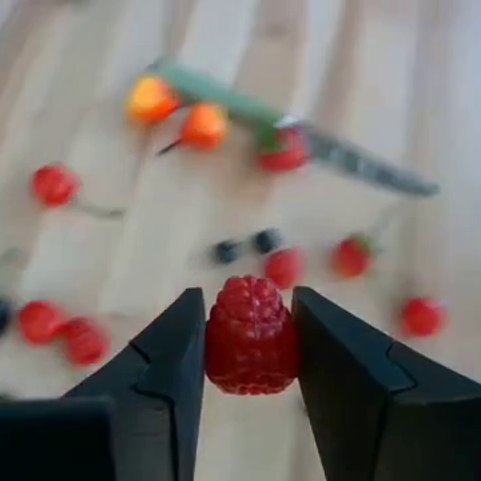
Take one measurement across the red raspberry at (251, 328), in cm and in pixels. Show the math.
Physical span ~ 2.7 cm
Edge pixels: (251, 277), (251, 394)
Span in pixels = 394 - 277 = 117 px
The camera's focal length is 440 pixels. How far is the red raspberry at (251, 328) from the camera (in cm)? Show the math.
Depth = focal length * physical span / span in pixels = 440 * 2.7 / 117 = 10.2 cm
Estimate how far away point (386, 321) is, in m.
0.281
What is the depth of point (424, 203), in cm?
31.1
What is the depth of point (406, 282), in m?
0.291
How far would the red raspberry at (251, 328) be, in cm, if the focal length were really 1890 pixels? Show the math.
Depth = focal length * physical span / span in pixels = 1890 * 2.7 / 117 = 43.6 cm
